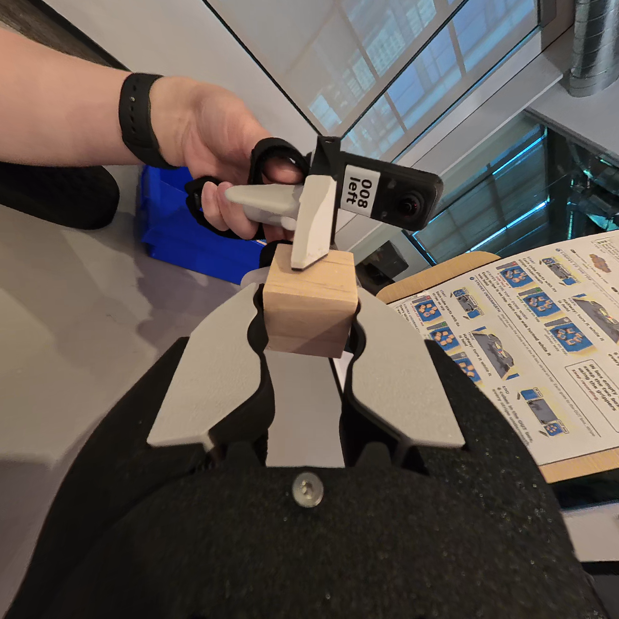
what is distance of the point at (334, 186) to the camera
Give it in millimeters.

133 millimeters, roughly.

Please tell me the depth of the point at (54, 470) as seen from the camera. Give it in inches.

Depth: 7.3 inches.

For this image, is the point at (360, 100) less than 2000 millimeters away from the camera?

no

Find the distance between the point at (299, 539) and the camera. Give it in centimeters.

Around 4.3 centimeters.

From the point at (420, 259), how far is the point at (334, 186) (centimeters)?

515.8 centimeters or so.

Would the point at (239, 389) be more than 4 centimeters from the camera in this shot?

yes

